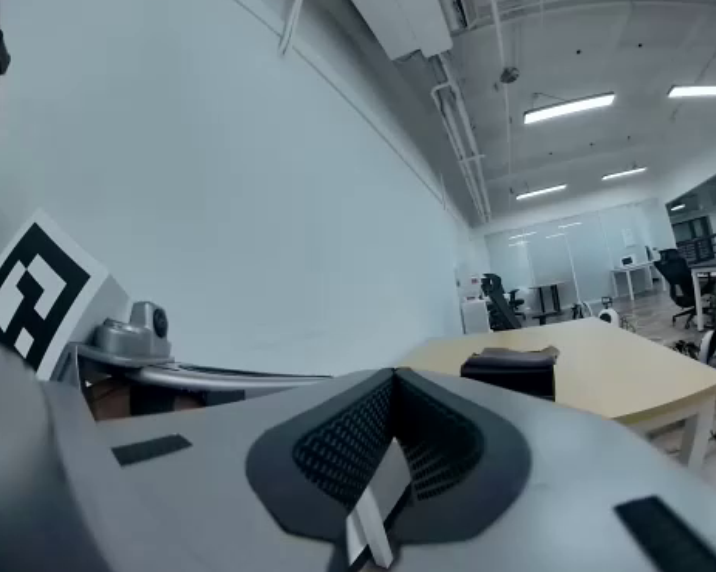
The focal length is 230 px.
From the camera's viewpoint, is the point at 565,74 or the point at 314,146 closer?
the point at 314,146

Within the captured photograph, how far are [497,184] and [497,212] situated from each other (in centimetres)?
62.8

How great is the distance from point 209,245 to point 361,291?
0.62 metres

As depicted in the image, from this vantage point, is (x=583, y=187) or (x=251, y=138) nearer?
(x=251, y=138)

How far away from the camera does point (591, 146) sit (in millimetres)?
2588

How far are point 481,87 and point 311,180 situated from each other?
2890 millimetres

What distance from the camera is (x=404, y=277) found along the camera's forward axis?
136.4 cm

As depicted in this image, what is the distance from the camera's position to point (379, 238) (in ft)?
3.89

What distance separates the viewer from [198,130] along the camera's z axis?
19.38 inches

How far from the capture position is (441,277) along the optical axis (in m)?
1.92

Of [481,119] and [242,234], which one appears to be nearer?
[242,234]

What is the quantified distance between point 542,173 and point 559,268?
2122mm

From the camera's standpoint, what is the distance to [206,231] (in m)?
0.54

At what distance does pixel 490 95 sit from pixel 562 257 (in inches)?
137.74

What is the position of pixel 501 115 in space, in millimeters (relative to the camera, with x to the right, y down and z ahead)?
(2035, -2478, 2417)

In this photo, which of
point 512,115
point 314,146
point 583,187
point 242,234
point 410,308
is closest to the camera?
point 242,234

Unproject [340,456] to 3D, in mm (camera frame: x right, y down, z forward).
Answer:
(-8, 62, 78)

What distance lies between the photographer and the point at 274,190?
0.70 meters

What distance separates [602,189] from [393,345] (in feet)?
18.28

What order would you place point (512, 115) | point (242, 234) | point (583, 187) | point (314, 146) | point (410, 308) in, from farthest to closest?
point (583, 187) → point (512, 115) → point (410, 308) → point (314, 146) → point (242, 234)

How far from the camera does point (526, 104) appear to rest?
2.11 m

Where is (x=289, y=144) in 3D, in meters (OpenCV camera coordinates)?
(-0.263, -0.497, 0.748)

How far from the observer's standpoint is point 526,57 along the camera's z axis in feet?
4.63
